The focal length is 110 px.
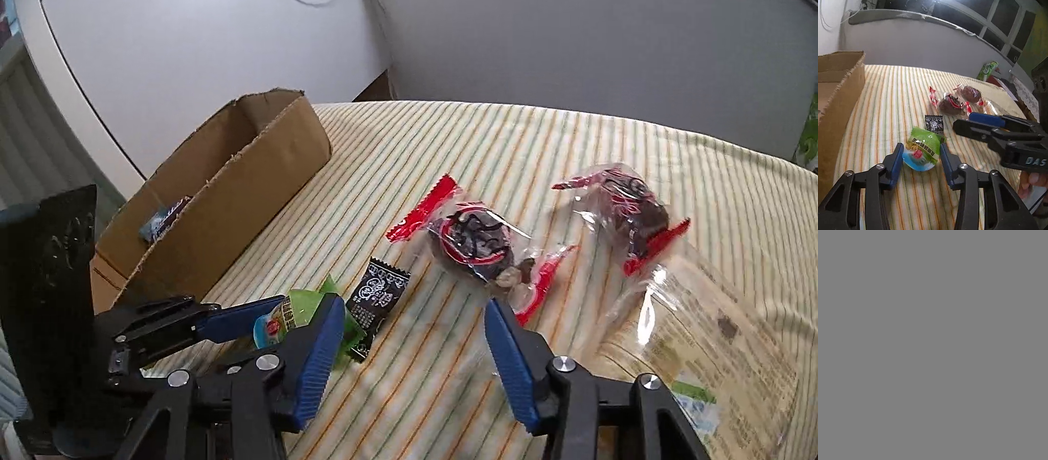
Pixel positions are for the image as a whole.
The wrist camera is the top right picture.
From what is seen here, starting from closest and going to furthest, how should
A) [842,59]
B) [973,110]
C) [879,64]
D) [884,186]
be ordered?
1. [884,186]
2. [842,59]
3. [973,110]
4. [879,64]

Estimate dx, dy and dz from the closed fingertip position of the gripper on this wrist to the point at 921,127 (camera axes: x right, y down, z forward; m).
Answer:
(-0.003, -0.021, 0.022)

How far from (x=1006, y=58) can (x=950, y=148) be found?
46.28 inches

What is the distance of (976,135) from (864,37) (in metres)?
0.700

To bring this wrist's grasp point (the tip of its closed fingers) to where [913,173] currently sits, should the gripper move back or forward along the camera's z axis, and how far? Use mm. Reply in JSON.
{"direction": "back", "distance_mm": 24}

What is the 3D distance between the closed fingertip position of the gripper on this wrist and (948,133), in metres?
0.051

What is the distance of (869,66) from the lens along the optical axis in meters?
0.210

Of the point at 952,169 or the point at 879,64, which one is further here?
the point at 879,64

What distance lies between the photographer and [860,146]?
10.1 centimetres

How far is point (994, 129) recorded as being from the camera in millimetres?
91

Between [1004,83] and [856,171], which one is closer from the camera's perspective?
[856,171]

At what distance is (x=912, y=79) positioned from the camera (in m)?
0.224

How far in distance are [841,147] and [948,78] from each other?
27.9 cm

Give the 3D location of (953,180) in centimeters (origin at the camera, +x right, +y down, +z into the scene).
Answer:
(1.7, 4.9, 7.1)

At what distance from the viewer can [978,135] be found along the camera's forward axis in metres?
0.102

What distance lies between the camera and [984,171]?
134 mm

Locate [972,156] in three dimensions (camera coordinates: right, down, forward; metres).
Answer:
(0.060, 0.061, 0.145)

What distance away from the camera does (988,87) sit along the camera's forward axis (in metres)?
0.362

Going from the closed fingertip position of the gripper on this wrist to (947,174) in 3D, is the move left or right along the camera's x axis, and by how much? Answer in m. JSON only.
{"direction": "right", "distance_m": 0.027}

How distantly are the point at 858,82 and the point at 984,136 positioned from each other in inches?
6.84

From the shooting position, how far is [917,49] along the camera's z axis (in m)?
0.597

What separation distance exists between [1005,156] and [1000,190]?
26mm

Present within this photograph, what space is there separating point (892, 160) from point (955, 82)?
254mm

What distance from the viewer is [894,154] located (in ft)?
0.302

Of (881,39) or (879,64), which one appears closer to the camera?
(881,39)

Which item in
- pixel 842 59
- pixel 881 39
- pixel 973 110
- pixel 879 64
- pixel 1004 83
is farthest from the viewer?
pixel 1004 83

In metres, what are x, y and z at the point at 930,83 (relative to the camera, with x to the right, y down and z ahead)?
(-0.005, -0.071, 0.237)
